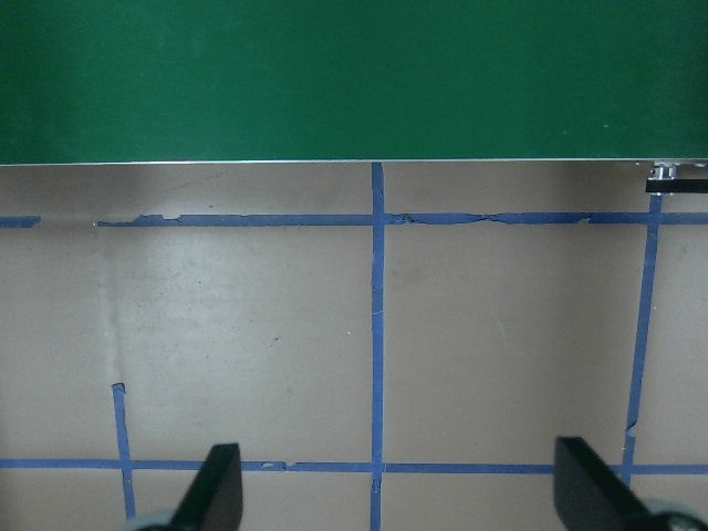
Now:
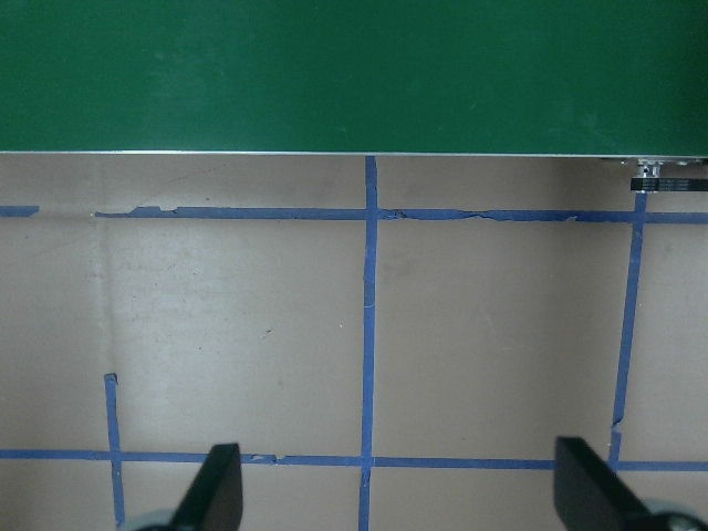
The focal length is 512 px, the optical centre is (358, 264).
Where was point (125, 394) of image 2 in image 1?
[133, 403]
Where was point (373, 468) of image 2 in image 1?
[384, 474]
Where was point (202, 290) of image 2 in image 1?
[208, 299]
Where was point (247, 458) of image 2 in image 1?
[257, 465]
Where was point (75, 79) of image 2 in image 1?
[72, 89]
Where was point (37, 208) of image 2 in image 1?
[38, 218]
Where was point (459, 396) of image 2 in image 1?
[470, 402]
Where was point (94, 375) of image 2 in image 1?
[102, 385]
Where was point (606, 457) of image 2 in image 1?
[619, 461]
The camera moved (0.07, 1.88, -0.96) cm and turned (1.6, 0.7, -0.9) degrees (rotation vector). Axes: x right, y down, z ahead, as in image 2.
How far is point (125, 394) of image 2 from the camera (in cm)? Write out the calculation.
Match in image 1: (133, 403)
Lens distortion: small
With the camera's turn undone = (133, 403) rotated by (-1.6, -0.7, 0.9) degrees = (121, 416)
Parallax in y = 416 − 394 = 22 px
Pixels from centre = 416 − 264 = 152 px
Depth = (focal length × move down − pixels from centre × move ahead) / parallax = (512 × 1.88 − 152 × (-0.96)) / 22 = (962.56 − (-145.92)) / 22 = 1108.48 / 22 = 50.4 cm
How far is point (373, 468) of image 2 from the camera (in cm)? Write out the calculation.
Match in image 1: (384, 474)
Lens distortion: small
With the camera's turn undone = (384, 474) rotated by (-1.6, -0.7, 0.9) degrees = (375, 491)
Parallax in y = 491 − 468 = 23 px
Pixels from centre = 491 − 264 = 227 px
Depth = (focal length × move down − pixels from centre × move ahead) / parallax = (512 × 1.88 − 227 × (-0.96)) / 23 = (962.56 − (-217.92)) / 23 = 1180.48 / 23 = 51.3 cm
